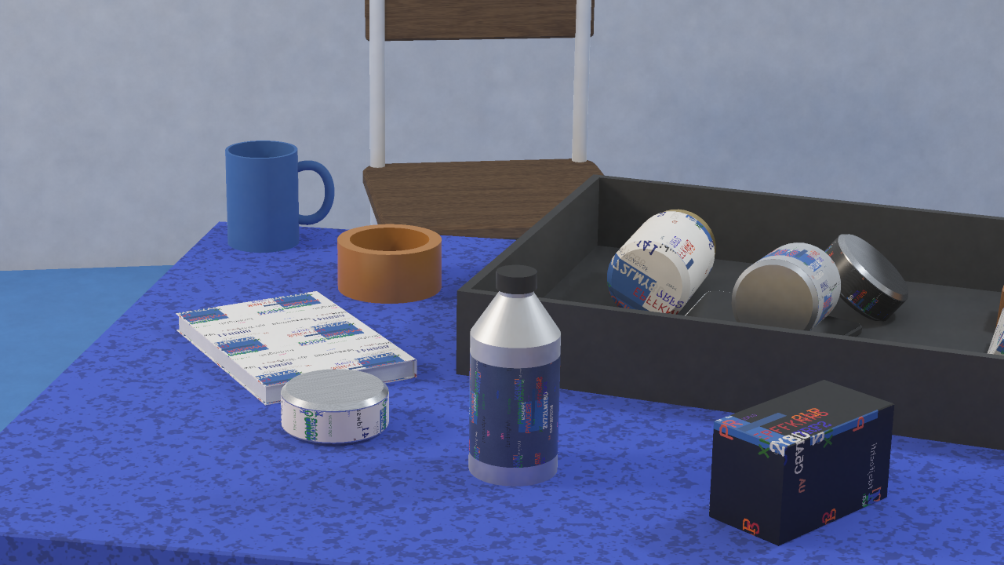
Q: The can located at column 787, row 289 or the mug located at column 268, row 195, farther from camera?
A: The mug.
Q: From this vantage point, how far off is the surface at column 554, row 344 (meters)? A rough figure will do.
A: 1.5 meters.
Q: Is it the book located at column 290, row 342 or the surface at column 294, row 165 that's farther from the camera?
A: The surface at column 294, row 165.
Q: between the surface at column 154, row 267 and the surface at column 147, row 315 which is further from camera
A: The surface at column 154, row 267.
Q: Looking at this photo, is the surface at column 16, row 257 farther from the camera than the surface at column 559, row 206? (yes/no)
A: Yes.
